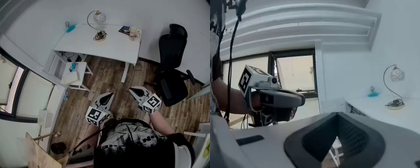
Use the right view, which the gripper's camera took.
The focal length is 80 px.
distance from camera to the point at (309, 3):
1099 mm
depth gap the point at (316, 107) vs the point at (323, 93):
228 mm
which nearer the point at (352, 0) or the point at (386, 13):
The point at (386, 13)
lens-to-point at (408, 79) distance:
578 mm
